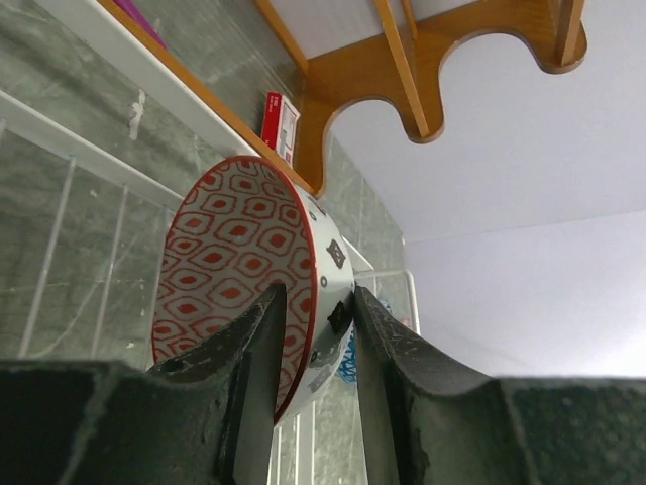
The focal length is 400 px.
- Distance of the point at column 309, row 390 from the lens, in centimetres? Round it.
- 13 centimetres.
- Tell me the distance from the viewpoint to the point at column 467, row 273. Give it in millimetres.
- 988 millimetres.
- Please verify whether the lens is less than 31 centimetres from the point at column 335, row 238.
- Yep.
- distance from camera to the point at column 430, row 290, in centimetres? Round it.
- 101 centimetres.
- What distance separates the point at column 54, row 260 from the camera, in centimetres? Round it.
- 19 centimetres.
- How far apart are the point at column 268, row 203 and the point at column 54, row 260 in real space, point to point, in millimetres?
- 110 millimetres.
